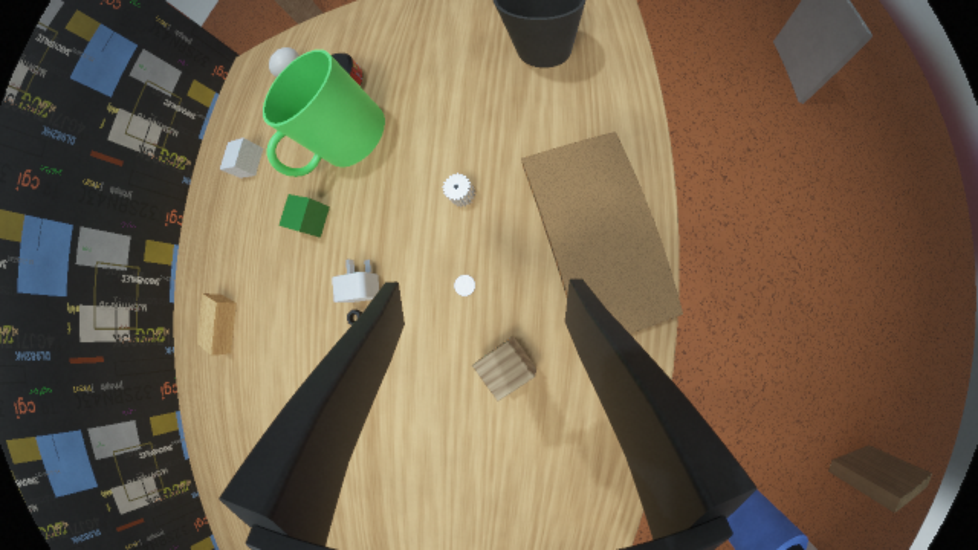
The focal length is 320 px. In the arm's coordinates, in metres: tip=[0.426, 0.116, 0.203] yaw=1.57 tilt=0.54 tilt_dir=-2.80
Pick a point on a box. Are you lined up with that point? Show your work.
Box: pixel (604, 229)
Spot straight below the gripper: (517, 303)
Error right in the image ≈ 0.077 m
Error up in the image ≈ 0.058 m
Image right, in the arm's axes = (cos(yaw), sin(yaw)) = (cos(1.57), sin(1.57)) = (0.001, 1.000)
Image up, in the arm's axes = (-sin(yaw), cos(yaw)) = (-1.000, 0.001)
Move = error right * image right + error up * image up = 0.077 * (0.001, 1.000) + 0.058 * (-1.000, 0.001) = (-0.058, 0.077) m
Goal = tip + move = (0.426, 0.116) + (-0.058, 0.077) = (0.368, 0.193) m
Distance to move = sqrt((-0.058)^2 + 0.077^2) = 0.096 m
Lined up (within 0.02 m)? 0.096 >= 0.02, so no
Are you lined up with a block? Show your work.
Block: pixel (505, 368)
Spot straight below the gripper: (517, 303)
Error right in the image ≈ -0.007 m
Error up in the image ≈ -0.052 m
Image right, in the arm's axes = (cos(yaw), sin(yaw)) = (cos(1.57), sin(1.57)) = (0.001, 1.000)
Image up, in the arm's axes = (-sin(yaw), cos(yaw)) = (-1.000, 0.001)
Move = error right * image right + error up * image up = -0.007 * (0.001, 1.000) + (-0.052) * (-1.000, 0.001) = (0.052, -0.007) m
Goal = tip + move = (0.426, 0.116) + (0.052, -0.007) = (0.478, 0.109) m
Distance to move = sqrt(0.052^2 + (-0.007)^2) = 0.052 m
Lined up (within 0.02 m)? 0.052 >= 0.02, so no
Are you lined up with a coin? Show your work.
Coin: pixel (465, 284)
Spot straight below the gripper: (517, 303)
Error right in the image ≈ -0.047 m
Error up in the image ≈ 0.017 m
Image right, in the arm's axes = (cos(yaw), sin(yaw)) = (cos(1.57), sin(1.57)) = (0.001, 1.000)
Image up, in the arm's axes = (-sin(yaw), cos(yaw)) = (-1.000, 0.001)
Move = error right * image right + error up * image up = -0.047 * (0.001, 1.000) + 0.017 * (-1.000, 0.001) = (-0.017, -0.047) m
Goal = tip + move = (0.426, 0.116) + (-0.017, -0.047) = (0.409, 0.069) m
Distance to move = sqrt((-0.017)^2 + (-0.047)^2) = 0.050 m
Lined up (within 0.02 m)? 0.050 >= 0.02, so no
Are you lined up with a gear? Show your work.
Gear: pixel (459, 190)
Spot straight below the gripper: (517, 303)
Error right in the image ≈ -0.046 m
Error up in the image ≈ 0.100 m
Image right, in the arm's axes = (cos(yaw), sin(yaw)) = (cos(1.57), sin(1.57)) = (0.001, 1.000)
Image up, in the arm's axes = (-sin(yaw), cos(yaw)) = (-1.000, 0.001)
Move = error right * image right + error up * image up = -0.046 * (0.001, 1.000) + 0.100 * (-1.000, 0.001) = (-0.100, -0.046) m
Goal = tip + move = (0.426, 0.116) + (-0.100, -0.046) = (0.326, 0.070) m
Distance to move = sqrt((-0.100)^2 + (-0.046)^2) = 0.110 m
Lined up (within 0.02 m)? 0.110 >= 0.02, so no
